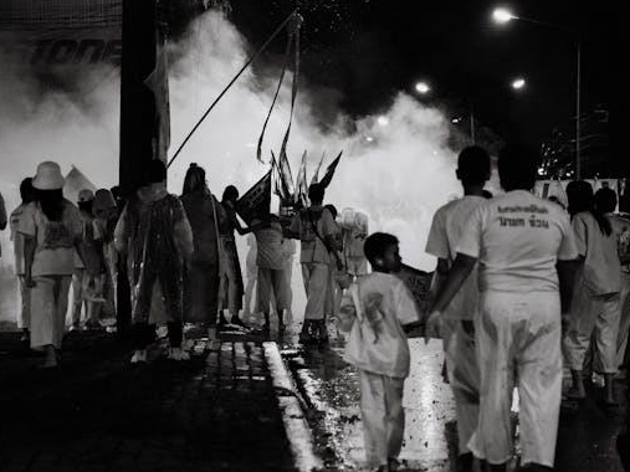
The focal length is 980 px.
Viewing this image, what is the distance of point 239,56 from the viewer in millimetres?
32493

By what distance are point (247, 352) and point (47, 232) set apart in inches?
121

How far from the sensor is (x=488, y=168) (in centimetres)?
567

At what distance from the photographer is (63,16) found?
2246 centimetres

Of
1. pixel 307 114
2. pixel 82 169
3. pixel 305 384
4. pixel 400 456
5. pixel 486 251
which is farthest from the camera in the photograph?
pixel 307 114

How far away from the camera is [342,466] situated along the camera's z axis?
19.0 feet

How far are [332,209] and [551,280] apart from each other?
25.9 ft

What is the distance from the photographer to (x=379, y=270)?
596 cm

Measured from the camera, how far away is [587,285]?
8.65 meters

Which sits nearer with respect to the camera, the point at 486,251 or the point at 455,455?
the point at 486,251

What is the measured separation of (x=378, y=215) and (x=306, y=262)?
1014 inches

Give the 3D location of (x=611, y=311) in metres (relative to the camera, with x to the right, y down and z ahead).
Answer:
(2.65, 0.67, 8.81)

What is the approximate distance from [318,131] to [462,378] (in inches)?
1613

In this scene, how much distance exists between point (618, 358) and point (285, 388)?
10.7 feet

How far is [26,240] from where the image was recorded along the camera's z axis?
30.8ft

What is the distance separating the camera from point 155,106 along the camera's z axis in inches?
436

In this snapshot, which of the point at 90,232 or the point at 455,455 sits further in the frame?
the point at 90,232

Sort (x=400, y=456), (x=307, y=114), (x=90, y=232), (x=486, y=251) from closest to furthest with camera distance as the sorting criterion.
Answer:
(x=486, y=251) → (x=400, y=456) → (x=90, y=232) → (x=307, y=114)

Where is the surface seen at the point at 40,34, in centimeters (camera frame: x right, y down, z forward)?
(-630, -463, 2232)

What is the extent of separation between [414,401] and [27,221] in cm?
402

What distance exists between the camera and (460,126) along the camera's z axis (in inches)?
2217

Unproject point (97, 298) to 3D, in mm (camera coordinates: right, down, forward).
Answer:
(-3062, 884, 13797)
